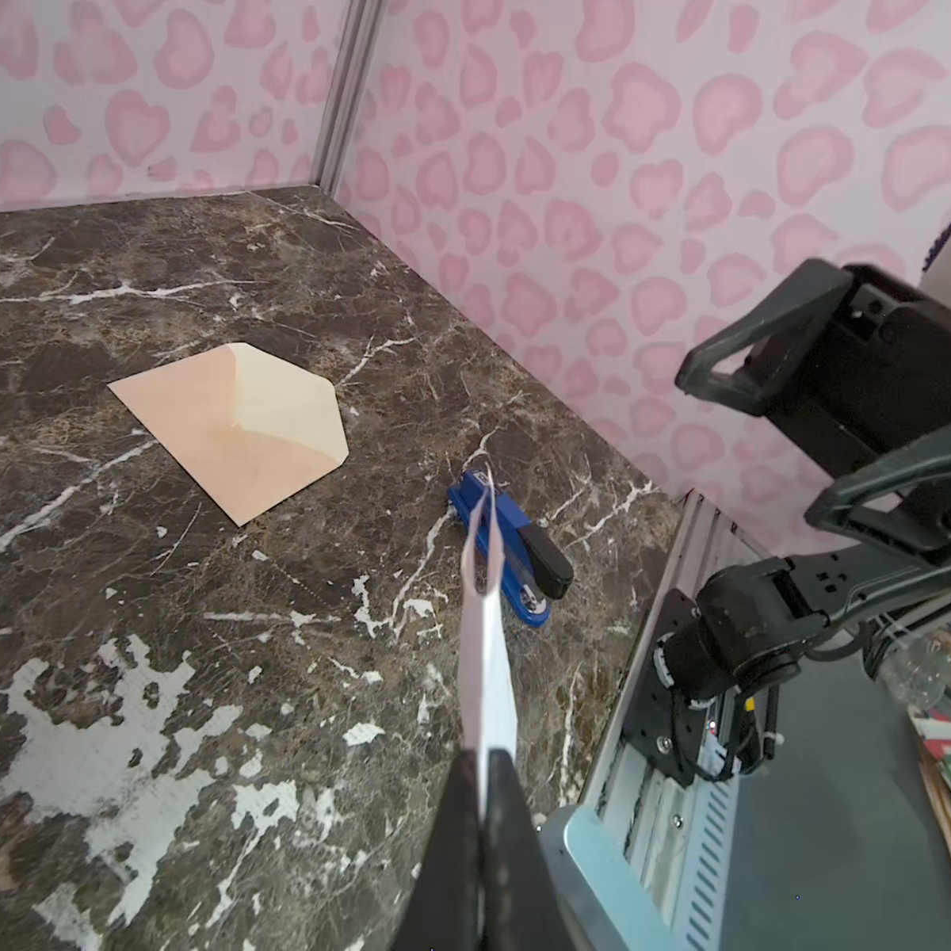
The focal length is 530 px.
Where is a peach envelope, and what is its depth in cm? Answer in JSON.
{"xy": [237, 410], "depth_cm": 47.8}
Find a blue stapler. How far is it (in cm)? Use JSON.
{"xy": [537, 569], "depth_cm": 46.7}
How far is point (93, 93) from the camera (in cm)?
53.0
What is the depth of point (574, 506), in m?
0.625
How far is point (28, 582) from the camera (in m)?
0.328
